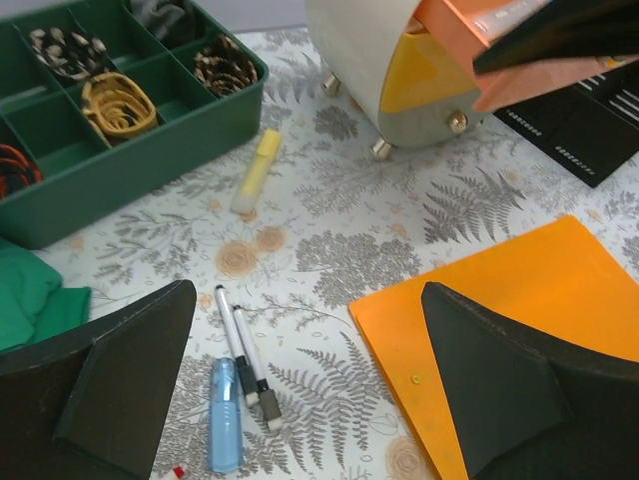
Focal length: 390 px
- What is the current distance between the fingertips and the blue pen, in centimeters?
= 21.1
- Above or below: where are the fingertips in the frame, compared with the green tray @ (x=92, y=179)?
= Below
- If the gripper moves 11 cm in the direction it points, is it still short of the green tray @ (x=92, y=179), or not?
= Yes
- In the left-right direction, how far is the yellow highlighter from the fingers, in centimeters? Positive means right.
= -6.6
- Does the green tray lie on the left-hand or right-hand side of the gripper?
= left
